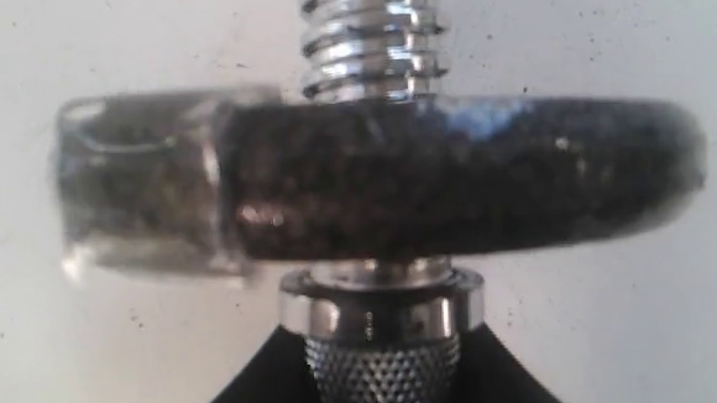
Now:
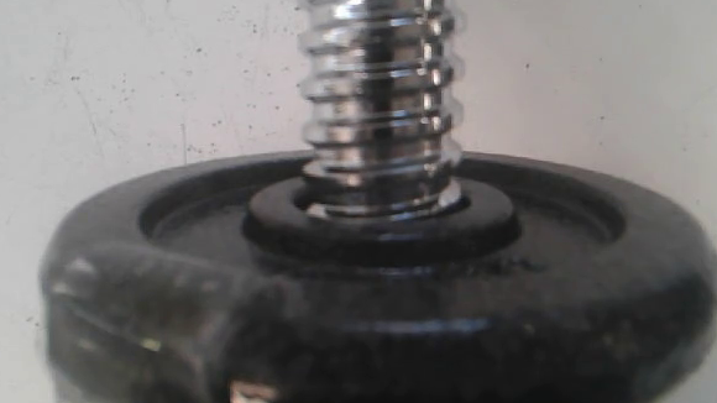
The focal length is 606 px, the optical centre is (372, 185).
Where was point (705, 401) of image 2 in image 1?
out of view
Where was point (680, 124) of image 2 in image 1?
out of view
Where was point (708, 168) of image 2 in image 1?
out of view
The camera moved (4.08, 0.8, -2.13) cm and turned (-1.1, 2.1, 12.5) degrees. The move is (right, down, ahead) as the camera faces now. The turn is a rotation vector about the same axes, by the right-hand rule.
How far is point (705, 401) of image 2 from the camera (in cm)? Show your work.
In image 1: out of view, so can't triangulate
Estimated depth ≈ 19.2 cm
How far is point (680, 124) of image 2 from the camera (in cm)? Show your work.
In image 1: out of view, so can't triangulate
Estimated depth ≈ 18.9 cm
